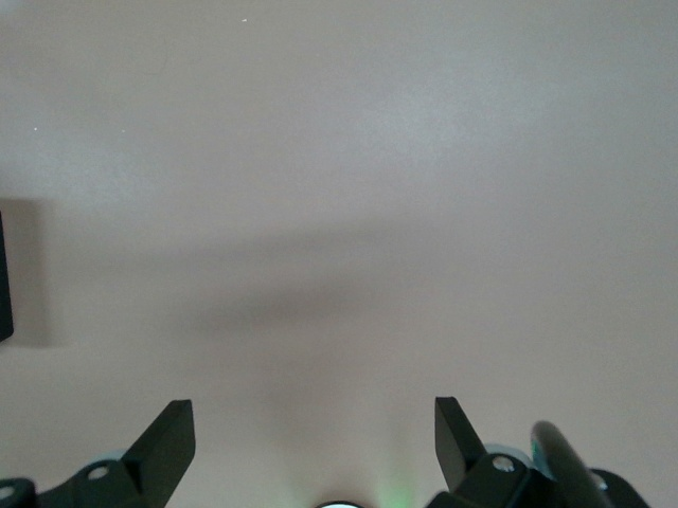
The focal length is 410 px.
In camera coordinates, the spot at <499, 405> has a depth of 0.65 m.
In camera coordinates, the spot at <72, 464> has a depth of 0.74 m.
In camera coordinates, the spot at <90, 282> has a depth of 0.66 m.
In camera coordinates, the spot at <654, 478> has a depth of 0.66 m.
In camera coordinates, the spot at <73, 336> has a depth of 0.69 m.
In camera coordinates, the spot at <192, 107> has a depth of 0.60 m.
